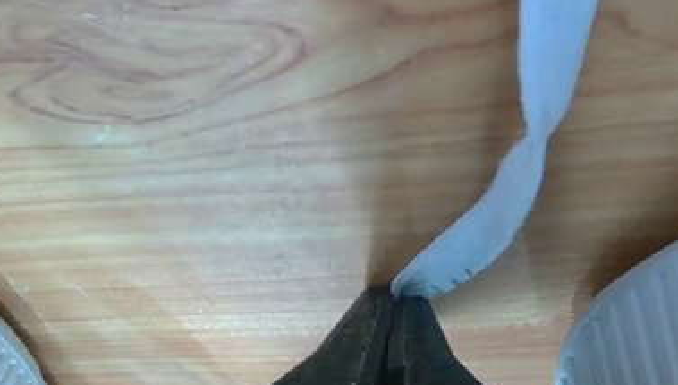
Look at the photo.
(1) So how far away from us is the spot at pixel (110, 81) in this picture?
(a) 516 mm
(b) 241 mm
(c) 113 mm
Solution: c
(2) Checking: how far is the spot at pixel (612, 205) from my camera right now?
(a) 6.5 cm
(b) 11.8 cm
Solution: b
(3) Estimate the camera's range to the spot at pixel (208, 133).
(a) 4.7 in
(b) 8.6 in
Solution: a
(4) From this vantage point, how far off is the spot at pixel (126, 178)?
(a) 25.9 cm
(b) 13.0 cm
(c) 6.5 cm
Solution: b
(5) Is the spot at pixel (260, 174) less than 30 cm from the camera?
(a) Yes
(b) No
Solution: a
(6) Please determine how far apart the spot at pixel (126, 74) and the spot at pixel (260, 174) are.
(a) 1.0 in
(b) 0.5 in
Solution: a
